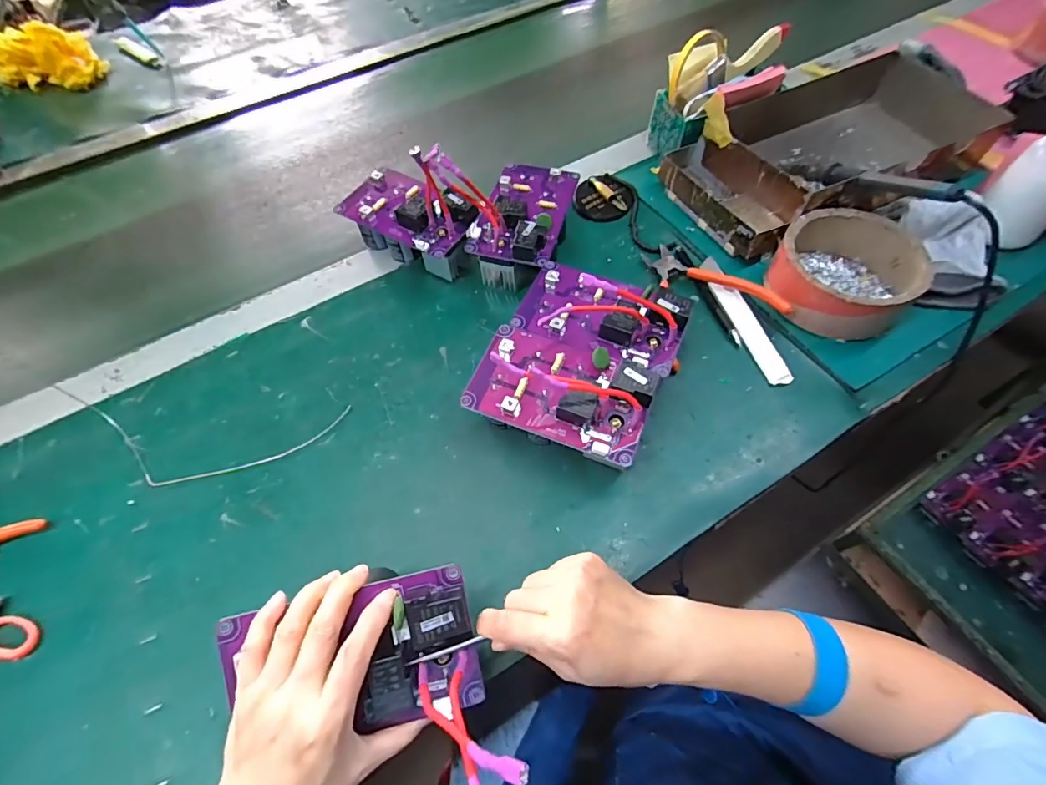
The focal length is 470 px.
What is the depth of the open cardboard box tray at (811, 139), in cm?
52.8
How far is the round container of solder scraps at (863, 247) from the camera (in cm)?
45.0
